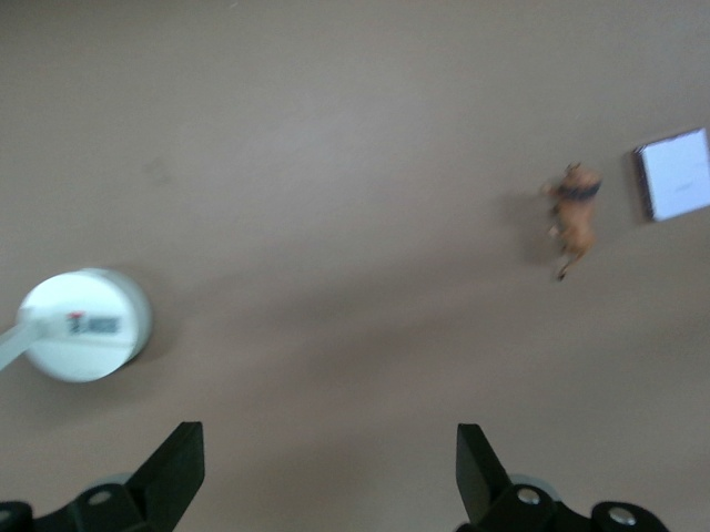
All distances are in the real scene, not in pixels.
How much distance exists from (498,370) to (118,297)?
434 millimetres

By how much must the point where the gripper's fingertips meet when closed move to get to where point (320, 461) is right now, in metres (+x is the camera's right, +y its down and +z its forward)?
(-0.036, 0.170, 0.356)

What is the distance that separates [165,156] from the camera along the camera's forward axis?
460mm

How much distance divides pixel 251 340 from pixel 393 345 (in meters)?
0.164

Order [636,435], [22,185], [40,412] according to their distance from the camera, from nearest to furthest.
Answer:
1. [22,185]
2. [40,412]
3. [636,435]

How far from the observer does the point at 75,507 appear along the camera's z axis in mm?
101

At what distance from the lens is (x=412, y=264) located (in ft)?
1.607

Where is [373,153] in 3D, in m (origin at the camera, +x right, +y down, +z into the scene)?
(0.016, -0.128, 0.470)

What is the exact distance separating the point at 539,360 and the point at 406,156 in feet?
0.949

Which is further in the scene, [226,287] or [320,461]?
[320,461]

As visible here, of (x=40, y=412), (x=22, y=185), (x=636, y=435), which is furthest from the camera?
(x=636, y=435)

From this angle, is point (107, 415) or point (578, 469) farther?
point (578, 469)

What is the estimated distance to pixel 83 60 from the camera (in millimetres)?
442

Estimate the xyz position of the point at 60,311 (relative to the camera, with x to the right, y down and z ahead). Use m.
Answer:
(-0.315, 0.044, 0.451)

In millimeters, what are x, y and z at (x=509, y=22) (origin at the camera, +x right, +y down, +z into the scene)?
(162, -265, 456)

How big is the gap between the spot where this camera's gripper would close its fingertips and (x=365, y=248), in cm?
33.3

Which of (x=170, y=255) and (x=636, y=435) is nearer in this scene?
(x=170, y=255)

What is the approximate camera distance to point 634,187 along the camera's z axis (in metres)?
0.489

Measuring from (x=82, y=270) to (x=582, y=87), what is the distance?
0.579 metres

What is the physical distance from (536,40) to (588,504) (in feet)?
1.853

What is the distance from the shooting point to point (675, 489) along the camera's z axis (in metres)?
0.549

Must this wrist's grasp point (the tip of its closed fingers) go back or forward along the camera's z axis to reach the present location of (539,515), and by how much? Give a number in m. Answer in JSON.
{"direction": "back", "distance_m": 0.068}

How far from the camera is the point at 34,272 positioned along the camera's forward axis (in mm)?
472

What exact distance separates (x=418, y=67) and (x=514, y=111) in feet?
0.379

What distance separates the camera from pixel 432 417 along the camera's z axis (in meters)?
0.518

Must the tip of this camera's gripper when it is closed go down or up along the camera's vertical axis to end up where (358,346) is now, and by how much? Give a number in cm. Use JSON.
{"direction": "down", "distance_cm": 2.6}

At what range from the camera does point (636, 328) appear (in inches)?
20.27
